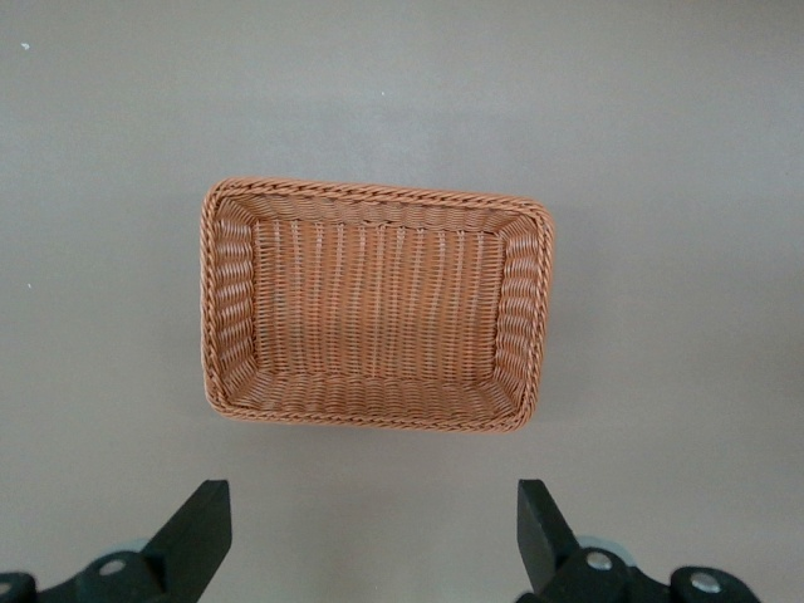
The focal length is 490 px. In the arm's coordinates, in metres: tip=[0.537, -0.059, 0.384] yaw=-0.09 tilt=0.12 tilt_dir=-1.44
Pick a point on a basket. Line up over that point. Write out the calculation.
Basket: pixel (378, 307)
Where the gripper would land: (387, 293)
Gap right in the image ≈ -0.010 m
Gap up in the image ≈ -0.015 m
Image right, in the arm's axes = (cos(yaw), sin(yaw)) = (cos(-0.09), sin(-0.09)) = (0.996, -0.090)
Image up, in the arm's axes = (-sin(yaw), cos(yaw)) = (0.090, 0.996)
Move = gap right × image right + gap up × image up = -0.010 × (0.996, -0.090) + (-0.015) × (0.090, 0.996) = (-0.011, -0.014) m
Goal = tip + move = (0.537, -0.059) + (-0.011, -0.014) = (0.526, -0.073) m
Distance to move = √((-0.011)² + (-0.014)²) = 0.018 m
Lined up to begin with (within 0.02 m)? 0.018 < 0.02, so yes
